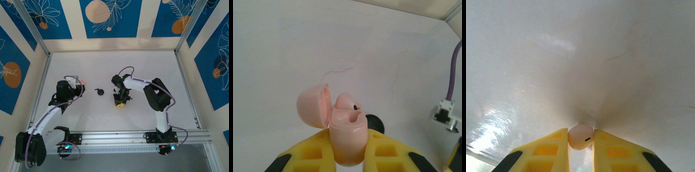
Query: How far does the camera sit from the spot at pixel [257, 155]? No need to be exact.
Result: Around 18 centimetres.
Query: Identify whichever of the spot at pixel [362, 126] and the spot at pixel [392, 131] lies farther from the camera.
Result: The spot at pixel [392, 131].
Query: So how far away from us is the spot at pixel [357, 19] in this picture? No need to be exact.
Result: Around 43 centimetres.
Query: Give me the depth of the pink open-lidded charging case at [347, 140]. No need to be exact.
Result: Around 7 centimetres.
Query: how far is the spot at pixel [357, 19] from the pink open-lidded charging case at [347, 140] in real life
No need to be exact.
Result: Around 43 centimetres.
